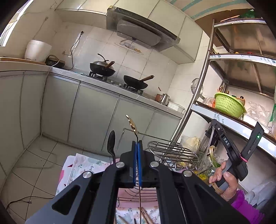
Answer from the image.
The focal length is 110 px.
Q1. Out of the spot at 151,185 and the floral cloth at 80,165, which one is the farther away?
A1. The floral cloth at 80,165

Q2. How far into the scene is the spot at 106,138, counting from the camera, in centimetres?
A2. 106.8 centimetres

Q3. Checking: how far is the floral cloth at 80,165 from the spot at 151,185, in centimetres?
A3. 37.0 centimetres

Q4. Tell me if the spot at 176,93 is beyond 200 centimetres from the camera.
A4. Nope

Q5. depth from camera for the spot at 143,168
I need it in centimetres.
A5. 7.7 centimetres

